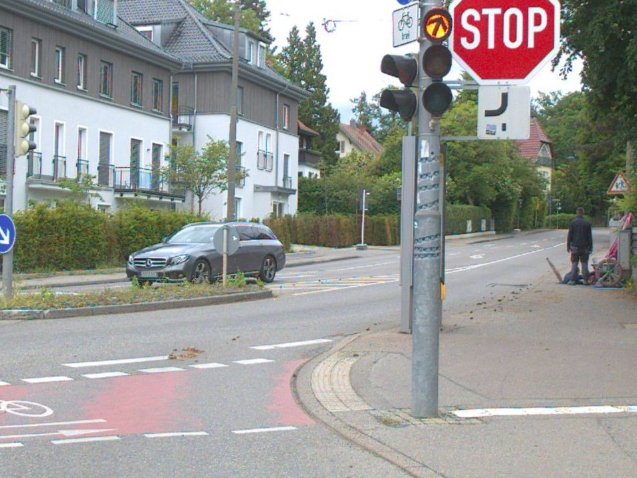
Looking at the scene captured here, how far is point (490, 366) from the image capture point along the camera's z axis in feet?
39.0

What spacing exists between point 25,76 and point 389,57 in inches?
1362

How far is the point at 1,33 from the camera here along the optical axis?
40.3 metres

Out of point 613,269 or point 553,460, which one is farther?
point 613,269

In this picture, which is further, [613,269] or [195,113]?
[195,113]

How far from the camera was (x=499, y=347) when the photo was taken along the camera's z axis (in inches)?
530

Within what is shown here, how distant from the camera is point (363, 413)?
30.1 ft

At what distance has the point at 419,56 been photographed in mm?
9159

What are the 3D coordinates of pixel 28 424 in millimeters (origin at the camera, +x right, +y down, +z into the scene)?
(-2218, 1356, 8152)

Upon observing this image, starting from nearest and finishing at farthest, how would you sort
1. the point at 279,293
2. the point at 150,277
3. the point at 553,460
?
the point at 553,460, the point at 150,277, the point at 279,293

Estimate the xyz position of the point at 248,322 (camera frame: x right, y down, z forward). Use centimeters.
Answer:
(-108, 124, 1676)

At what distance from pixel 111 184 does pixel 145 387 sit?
38.8 m

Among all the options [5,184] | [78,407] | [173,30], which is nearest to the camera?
[78,407]

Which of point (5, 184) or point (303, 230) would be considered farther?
point (303, 230)

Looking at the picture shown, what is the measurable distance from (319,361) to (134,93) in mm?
39681

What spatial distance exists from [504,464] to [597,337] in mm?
7672

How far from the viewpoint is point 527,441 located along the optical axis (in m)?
7.95

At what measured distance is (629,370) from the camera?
11600mm

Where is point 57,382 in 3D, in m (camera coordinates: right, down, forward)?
(-2.51, 1.31, 10.27)

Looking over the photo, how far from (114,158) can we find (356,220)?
2003 centimetres

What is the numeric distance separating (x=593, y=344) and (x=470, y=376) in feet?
9.65

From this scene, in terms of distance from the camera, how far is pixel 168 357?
1232 cm

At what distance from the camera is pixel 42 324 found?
52.0 feet
